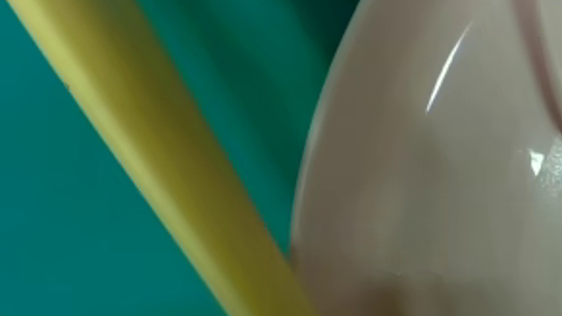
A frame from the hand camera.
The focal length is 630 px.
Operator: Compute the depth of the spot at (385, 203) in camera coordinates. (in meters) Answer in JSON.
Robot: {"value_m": 0.102}
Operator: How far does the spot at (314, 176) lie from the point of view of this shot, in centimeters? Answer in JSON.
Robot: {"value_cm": 10.3}
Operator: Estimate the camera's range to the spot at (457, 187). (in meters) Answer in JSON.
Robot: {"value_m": 0.101}
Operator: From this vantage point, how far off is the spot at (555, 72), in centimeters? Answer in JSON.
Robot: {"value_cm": 9.8}
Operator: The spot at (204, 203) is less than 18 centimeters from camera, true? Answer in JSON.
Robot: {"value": true}
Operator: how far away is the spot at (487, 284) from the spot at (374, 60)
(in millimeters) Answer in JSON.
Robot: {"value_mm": 42}
